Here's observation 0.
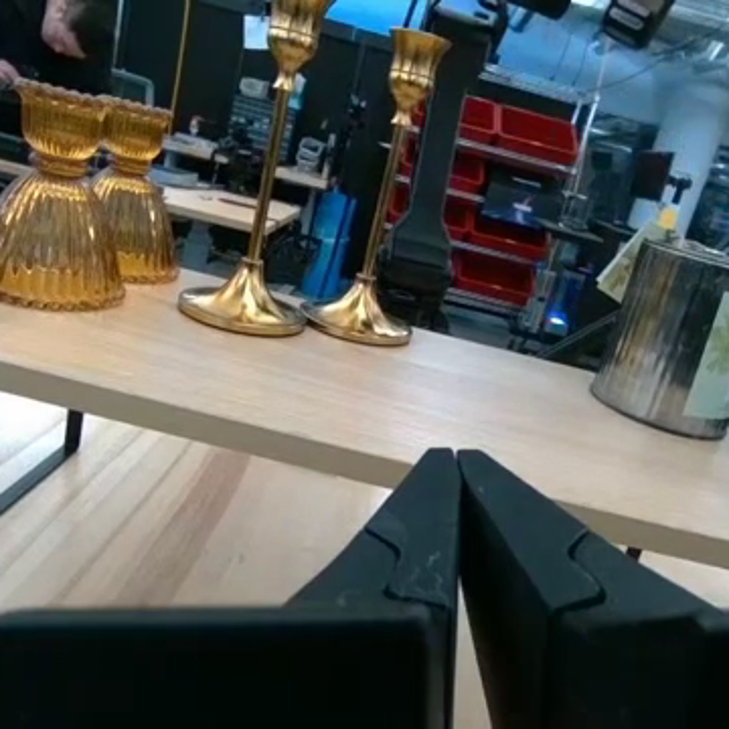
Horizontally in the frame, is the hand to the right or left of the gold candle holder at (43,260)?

Right.

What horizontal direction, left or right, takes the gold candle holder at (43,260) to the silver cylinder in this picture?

Right.

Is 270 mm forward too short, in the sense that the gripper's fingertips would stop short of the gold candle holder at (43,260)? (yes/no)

No.

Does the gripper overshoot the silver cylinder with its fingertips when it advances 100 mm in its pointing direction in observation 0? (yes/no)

No.

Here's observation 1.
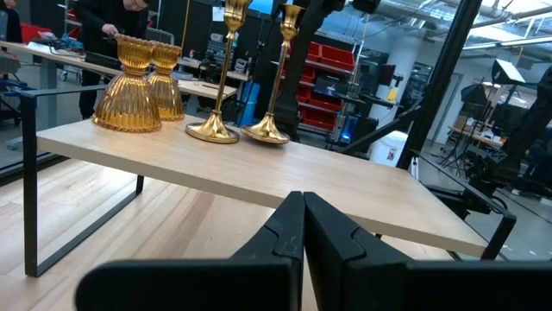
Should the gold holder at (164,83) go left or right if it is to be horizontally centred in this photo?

Right.

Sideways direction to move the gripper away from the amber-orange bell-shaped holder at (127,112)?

Right.

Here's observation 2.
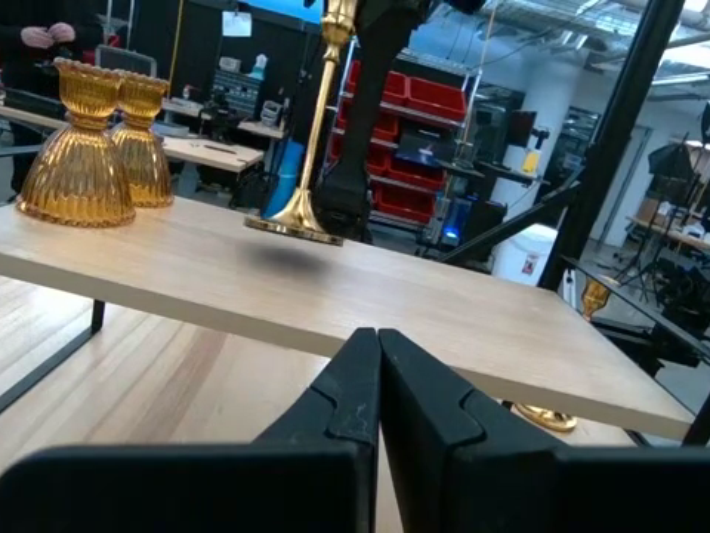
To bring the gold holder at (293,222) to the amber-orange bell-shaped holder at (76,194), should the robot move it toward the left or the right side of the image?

Left.

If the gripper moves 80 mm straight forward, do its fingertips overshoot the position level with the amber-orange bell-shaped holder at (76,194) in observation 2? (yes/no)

No.

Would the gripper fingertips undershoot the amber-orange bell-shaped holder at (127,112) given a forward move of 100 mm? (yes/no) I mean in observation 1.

Yes.

